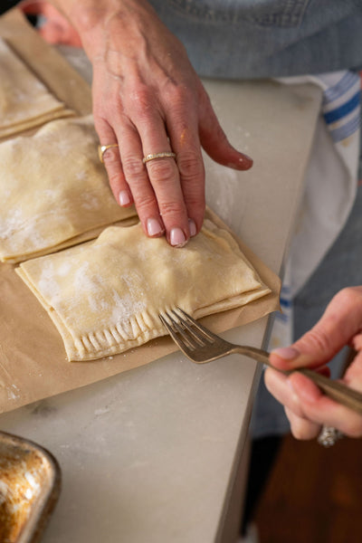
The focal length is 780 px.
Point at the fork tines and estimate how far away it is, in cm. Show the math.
Pixel: (185, 329)
Edges: (159, 315), (209, 343)
Size in pixels = √((209 − 159)² + (343 − 315)²) = 57 px
True size ≈ 3.2 cm
Depth = focal length × true size / size in pixels = 780 × 3.2 / 57 = 43.8 cm
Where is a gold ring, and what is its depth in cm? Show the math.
Pixel: (158, 156)
Edges: (142, 159), (175, 153)
Size in pixels = √((175 − 142)² + (159 − 153)²) = 34 px
True size ≈ 2.0 cm
Depth = focal length × true size / size in pixels = 780 × 2.0 / 34 = 45.9 cm
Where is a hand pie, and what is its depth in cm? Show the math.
Pixel: (138, 286)
Edges: (40, 300), (252, 268)
Size in pixels = √((252 − 40)² + (300 − 268)²) = 214 px
True size ≈ 12.4 cm
Depth = focal length × true size / size in pixels = 780 × 12.4 / 214 = 45.2 cm
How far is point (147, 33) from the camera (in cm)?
51.3
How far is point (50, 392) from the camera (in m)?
0.415
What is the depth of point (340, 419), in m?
0.363
